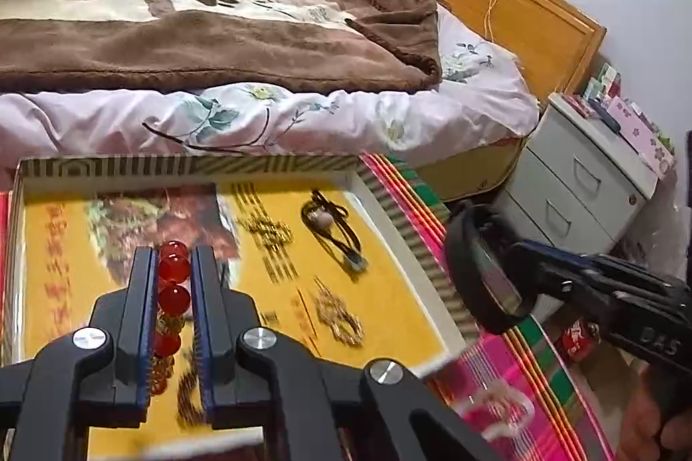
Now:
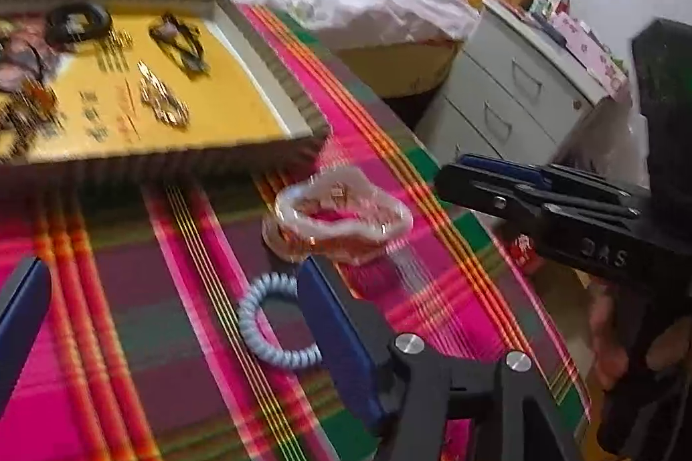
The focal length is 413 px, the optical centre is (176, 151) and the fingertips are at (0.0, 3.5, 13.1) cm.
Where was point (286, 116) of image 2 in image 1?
[439, 321]
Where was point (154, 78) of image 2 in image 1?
[325, 288]
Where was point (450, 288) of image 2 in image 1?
[544, 445]
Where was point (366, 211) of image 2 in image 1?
[504, 410]
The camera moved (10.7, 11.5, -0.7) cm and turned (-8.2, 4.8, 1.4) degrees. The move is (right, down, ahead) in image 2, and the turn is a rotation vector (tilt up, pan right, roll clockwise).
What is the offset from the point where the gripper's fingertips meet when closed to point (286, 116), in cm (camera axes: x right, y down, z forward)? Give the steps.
Match in image 1: (439, 321)
Lens distortion: too large to triangulate
Depth by eye ≈ 31.4 cm
Right of the camera ≈ 8.6 cm
Down from the camera ≈ -2.7 cm
Offset = (right, down, depth) − fingertips = (8.6, -2.7, 31.4) − (0.0, 3.5, 13.1) = (8.6, -6.2, 18.3) cm
Is that point where the fingertips would close? no
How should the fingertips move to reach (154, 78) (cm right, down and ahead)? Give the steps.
Match in image 1: (325, 288)
Lens distortion: too large to triangulate
Depth by eye ≈ 31.0 cm
Right of the camera = (x − centre x) × depth ÷ focal length = (154 − 176) × 31.0 ÷ 413 = -1.7 cm
Down from the camera = (y − centre y) × depth ÷ focal length = (78 − 151) × 31.0 ÷ 413 = -5.5 cm
Offset = (right, down, depth) − fingertips = (-1.7, -5.5, 31.0) − (0.0, 3.5, 13.1) = (-1.7, -9.0, 17.9) cm
Is that point where the fingertips would close? no
